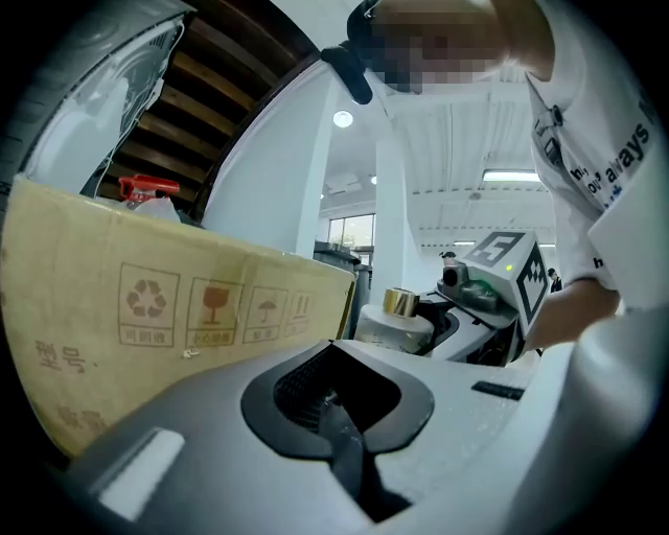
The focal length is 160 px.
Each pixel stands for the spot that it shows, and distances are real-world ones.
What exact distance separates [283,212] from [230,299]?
55.2 centimetres

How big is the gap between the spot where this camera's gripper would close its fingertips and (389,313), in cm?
4.4

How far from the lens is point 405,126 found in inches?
56.00

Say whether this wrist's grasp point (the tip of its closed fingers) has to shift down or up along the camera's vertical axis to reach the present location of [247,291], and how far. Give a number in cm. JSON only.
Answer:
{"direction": "up", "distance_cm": 2.7}

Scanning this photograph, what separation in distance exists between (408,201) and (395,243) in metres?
2.113

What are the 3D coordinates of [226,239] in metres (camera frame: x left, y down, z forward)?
(0.103, -0.025, 0.133)

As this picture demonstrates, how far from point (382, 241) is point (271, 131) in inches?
49.86

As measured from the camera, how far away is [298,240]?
0.546 m

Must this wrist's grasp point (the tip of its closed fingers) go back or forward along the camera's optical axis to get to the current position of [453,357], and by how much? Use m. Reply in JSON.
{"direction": "back", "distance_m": 0.029}

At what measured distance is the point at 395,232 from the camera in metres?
1.226

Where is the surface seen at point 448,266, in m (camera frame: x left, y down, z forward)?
(-0.123, 0.001, 0.148)

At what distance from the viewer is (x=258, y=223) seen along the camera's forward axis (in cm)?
72.1

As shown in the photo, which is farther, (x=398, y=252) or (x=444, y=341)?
(x=398, y=252)

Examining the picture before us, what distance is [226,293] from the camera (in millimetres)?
137

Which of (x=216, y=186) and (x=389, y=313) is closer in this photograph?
(x=389, y=313)

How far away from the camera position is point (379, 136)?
1.370 metres

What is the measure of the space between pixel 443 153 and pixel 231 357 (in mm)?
2777

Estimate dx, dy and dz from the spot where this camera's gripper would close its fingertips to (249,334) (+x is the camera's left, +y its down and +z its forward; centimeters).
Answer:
(10.7, 2.7, 5.2)

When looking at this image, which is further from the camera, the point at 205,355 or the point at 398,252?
the point at 398,252

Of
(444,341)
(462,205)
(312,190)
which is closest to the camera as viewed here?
(444,341)

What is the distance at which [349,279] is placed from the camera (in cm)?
35.8

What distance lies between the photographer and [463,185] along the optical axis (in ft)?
6.999

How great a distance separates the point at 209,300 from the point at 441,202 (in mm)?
3446

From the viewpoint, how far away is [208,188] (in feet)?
5.294

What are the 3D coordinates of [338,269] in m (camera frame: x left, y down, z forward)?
(-0.008, 0.006, 0.301)

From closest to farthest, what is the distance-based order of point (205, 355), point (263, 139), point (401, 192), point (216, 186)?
point (205, 355) → point (263, 139) → point (401, 192) → point (216, 186)

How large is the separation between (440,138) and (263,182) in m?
2.180
